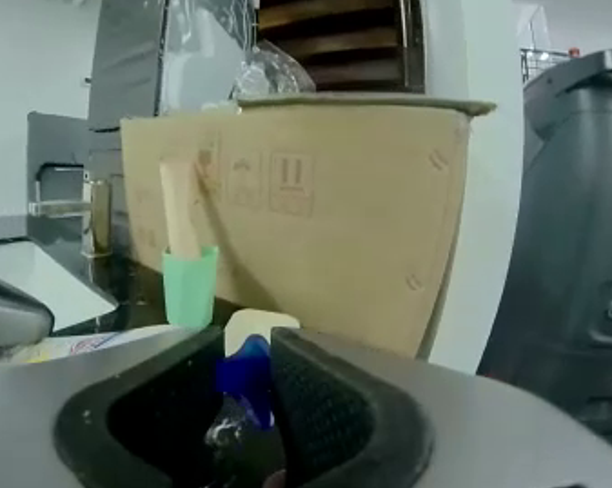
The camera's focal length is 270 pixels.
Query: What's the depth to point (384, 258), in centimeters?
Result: Depth: 29.1 centimeters.
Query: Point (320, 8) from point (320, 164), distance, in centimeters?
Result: ~185.2 centimeters
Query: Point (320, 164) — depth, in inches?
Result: I'd say 10.7 inches.
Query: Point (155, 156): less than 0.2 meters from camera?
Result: No.
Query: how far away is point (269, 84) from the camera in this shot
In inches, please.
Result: Point (269, 84) sits about 16.9 inches away.
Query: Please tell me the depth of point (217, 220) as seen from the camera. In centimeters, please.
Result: Depth: 34.6 centimeters.
